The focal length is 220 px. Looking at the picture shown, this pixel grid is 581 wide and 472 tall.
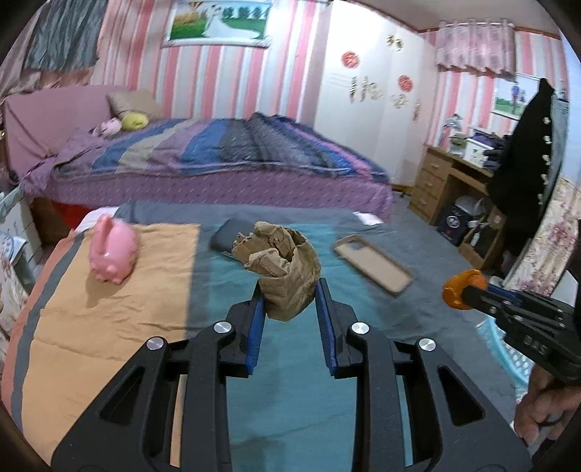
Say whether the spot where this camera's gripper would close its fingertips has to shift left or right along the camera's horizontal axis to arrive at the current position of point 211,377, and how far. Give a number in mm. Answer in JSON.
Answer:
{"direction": "left", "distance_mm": 23}

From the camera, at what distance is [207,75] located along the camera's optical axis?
6.678ft

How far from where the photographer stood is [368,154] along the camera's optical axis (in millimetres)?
2336

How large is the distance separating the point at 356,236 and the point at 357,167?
0.649 metres

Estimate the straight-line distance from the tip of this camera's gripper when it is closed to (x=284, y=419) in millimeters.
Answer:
138

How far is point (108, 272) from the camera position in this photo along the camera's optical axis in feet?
0.715

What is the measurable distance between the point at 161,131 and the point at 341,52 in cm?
184.5

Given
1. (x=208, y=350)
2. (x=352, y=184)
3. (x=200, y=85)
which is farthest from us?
(x=200, y=85)

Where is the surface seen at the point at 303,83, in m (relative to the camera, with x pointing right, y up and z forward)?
(0.161, 1.807, 2.317)

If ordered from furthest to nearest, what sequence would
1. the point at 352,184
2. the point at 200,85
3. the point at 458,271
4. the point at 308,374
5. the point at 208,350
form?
the point at 200,85 > the point at 458,271 > the point at 352,184 > the point at 308,374 > the point at 208,350

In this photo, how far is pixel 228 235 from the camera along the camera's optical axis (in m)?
0.347

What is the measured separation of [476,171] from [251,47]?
268.0 cm

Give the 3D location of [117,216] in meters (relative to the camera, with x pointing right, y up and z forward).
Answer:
(-0.339, 0.029, 0.343)

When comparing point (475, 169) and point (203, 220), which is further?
point (475, 169)

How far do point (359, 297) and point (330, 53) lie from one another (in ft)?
7.660

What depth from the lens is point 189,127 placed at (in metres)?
1.339

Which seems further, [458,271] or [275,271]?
[458,271]

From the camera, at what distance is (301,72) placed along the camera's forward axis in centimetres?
223.6

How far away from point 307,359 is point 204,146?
0.934 meters

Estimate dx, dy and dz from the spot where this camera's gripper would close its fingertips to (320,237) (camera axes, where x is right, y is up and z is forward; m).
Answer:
(0.056, 0.024, 0.280)

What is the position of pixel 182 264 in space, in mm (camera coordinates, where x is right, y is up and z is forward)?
(-158, -48, 298)

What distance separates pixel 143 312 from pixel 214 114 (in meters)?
2.681

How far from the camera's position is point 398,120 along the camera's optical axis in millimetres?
2166

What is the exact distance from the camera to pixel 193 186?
803 mm

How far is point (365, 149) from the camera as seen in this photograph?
230.4cm

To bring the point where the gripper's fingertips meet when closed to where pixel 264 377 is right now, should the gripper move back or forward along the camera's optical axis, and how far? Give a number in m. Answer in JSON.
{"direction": "forward", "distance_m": 0.057}

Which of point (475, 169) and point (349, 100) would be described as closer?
point (475, 169)
